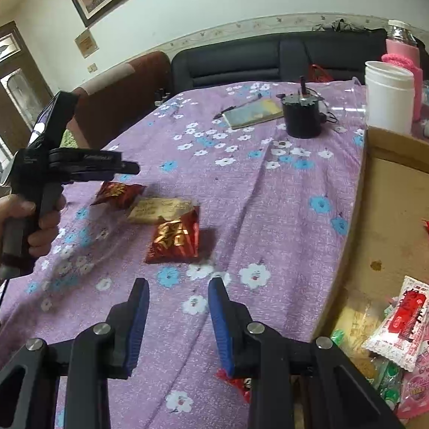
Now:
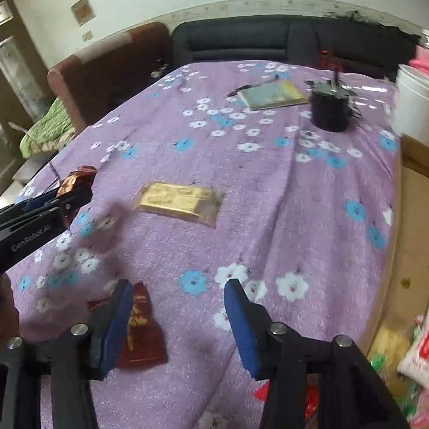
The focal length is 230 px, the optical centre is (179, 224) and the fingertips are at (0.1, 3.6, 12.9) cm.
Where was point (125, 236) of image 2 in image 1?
[116, 244]
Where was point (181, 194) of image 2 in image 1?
[162, 205]
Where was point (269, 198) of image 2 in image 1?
[238, 202]
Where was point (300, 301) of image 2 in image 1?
[262, 287]
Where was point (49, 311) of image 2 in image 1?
[51, 308]
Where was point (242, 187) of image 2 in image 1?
[216, 196]
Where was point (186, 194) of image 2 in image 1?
[167, 205]
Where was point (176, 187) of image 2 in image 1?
[159, 200]
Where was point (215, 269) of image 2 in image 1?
[187, 264]
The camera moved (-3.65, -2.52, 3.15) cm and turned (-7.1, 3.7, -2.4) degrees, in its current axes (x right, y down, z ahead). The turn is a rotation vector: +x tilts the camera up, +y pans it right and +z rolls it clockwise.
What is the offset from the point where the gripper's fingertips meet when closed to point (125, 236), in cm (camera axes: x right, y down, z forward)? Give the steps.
Match in image 1: (116, 244)
Lens distortion: small
With the camera's turn undone = (116, 244) rotated by (7.1, -3.7, 2.4) degrees = (100, 213)
Parallax in x = 100 − 125 = -25 px
Pixels from centre = 100 − 179 = -79 px
Depth = (focal length × move right − pixels from centre × move ahead) ÷ parallax = (230 × (-3.65) − (-79) × 3.15) ÷ (-25) = (-839.5 − (-248.85)) ÷ (-25) = -590.65 ÷ (-25) = 23.6 cm
Right of the camera = (x − centre x) × depth ÷ focal length = (125 − 179) × 23.6 ÷ 230 = -5.5 cm
Down from the camera = (y − centre y) × depth ÷ focal length = (236 − 224) × 23.6 ÷ 230 = 1.2 cm
From the fingertips = (right, down, depth) − fingertips = (-5.5, 1.2, 23.6) − (0.1, 3.6, 12.9) = (-5.6, -2.4, 10.7) cm
Between the fingers? no
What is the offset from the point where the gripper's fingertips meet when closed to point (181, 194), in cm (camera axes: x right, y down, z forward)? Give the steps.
Match in image 1: (162, 205)
Lens distortion: small
With the camera's turn undone = (162, 205) rotated by (7.1, -3.7, 2.4) degrees = (148, 175)
Parallax in x = 148 − 181 = -33 px
Pixels from centre = 148 − 179 = -31 px
Depth = (focal length × move right − pixels from centre × move ahead) ÷ parallax = (230 × (-3.65) − (-31) × 3.15) ÷ (-33) = (-839.5 − (-97.65)) ÷ (-33) = -741.85 ÷ (-33) = 22.5 cm
Right of the camera = (x − centre x) × depth ÷ focal length = (181 − 179) × 22.5 ÷ 230 = 0.2 cm
Down from the camera = (y − centre y) × depth ÷ focal length = (194 − 224) × 22.5 ÷ 230 = -2.9 cm
From the fingertips = (right, down, depth) − fingertips = (0.2, -2.9, 22.5) − (0.1, 3.6, 12.9) = (0.1, -6.5, 9.6) cm
Between the fingers? no
